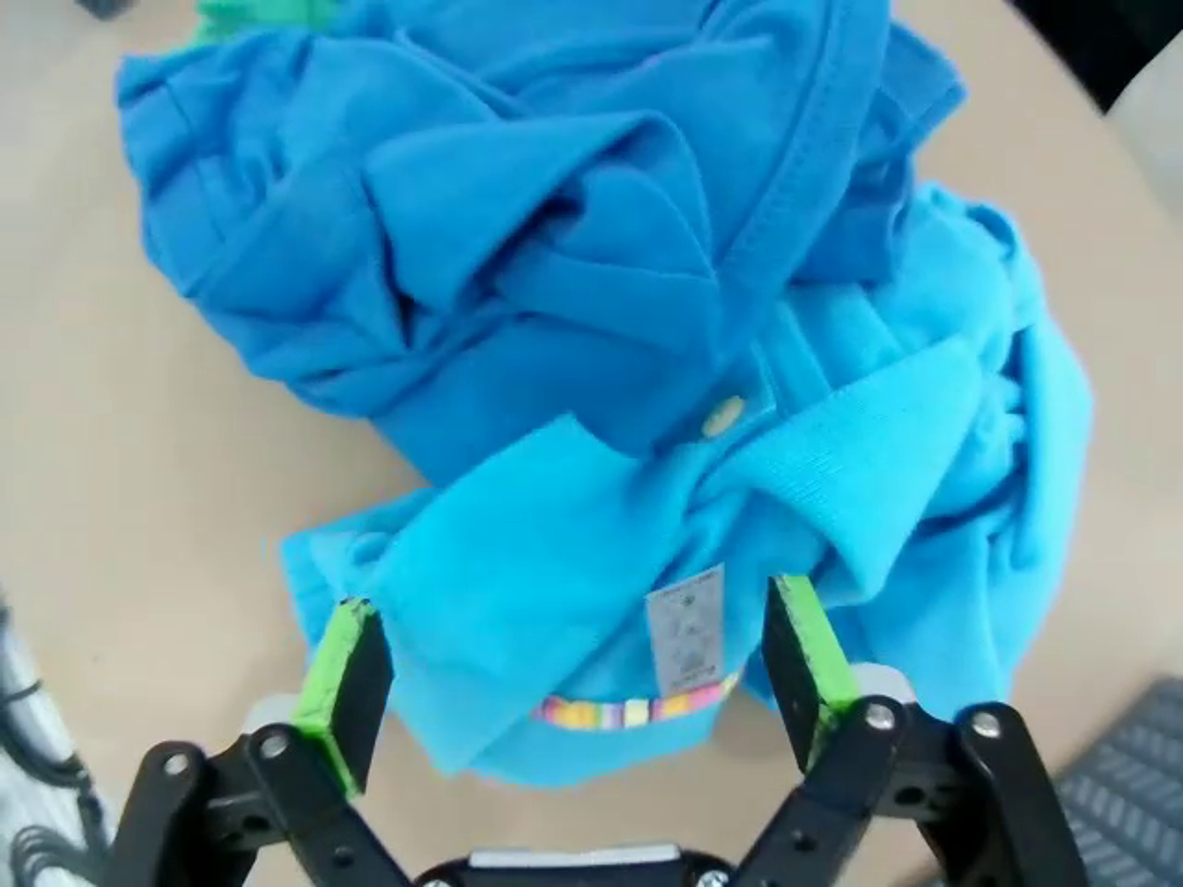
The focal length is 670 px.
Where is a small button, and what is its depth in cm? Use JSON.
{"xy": [721, 416], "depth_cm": 13.8}
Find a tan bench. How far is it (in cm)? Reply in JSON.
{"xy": [111, 425], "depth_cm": 25.1}
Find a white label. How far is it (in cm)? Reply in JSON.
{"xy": [688, 631], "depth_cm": 13.9}
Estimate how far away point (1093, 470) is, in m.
0.215
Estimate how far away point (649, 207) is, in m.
0.120
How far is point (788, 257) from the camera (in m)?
0.129
